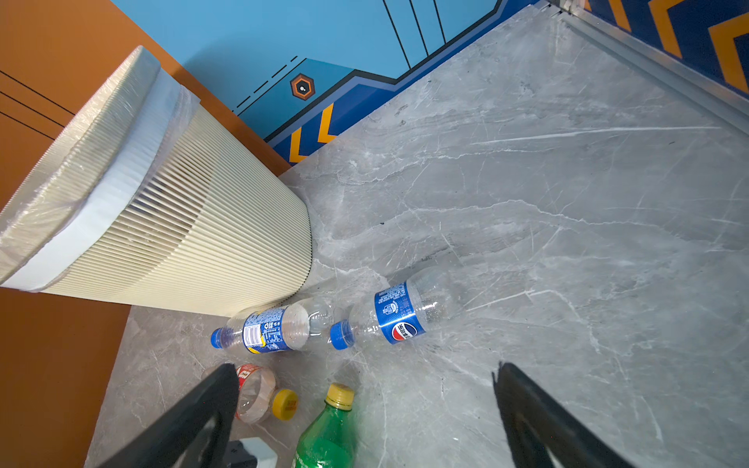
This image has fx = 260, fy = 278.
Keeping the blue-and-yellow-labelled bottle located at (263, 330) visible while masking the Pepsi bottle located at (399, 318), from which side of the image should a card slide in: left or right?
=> right
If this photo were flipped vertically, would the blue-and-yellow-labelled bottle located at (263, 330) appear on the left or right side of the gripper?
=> left
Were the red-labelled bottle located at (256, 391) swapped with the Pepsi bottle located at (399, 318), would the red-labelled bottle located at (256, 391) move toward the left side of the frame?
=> no
